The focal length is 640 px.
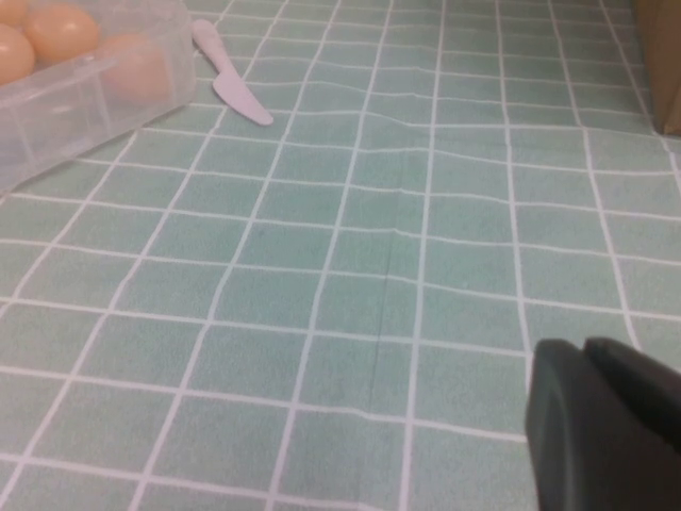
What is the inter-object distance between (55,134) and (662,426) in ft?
1.183

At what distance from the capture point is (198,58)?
499 millimetres

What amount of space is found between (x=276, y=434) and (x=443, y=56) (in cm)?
35.2

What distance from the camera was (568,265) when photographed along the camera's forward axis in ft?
1.048

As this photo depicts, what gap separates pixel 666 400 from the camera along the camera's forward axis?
0.296ft

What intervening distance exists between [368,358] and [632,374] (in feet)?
0.600

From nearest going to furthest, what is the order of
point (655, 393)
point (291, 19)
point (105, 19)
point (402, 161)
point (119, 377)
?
point (655, 393), point (119, 377), point (402, 161), point (105, 19), point (291, 19)

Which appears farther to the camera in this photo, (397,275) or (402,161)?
(402,161)

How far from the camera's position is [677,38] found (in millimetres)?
403

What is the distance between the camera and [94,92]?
0.374 meters

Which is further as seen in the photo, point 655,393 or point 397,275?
point 397,275

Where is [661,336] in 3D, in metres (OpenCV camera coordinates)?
(0.144, 0.033, 0.285)

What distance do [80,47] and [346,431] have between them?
355 mm

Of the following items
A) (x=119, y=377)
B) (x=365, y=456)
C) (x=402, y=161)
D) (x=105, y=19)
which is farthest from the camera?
(x=105, y=19)

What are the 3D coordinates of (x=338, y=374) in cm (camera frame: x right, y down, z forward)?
(0.3, 4.7, 27.1)

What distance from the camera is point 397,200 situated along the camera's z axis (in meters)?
0.361

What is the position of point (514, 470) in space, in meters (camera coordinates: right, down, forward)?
(0.067, 0.076, 0.237)

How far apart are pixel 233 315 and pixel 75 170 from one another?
16.2 centimetres

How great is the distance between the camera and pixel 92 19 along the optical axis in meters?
0.470

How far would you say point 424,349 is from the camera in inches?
11.03

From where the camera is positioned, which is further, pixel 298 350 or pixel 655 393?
pixel 298 350

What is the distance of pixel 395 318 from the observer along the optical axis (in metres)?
0.294

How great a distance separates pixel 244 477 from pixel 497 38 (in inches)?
16.48
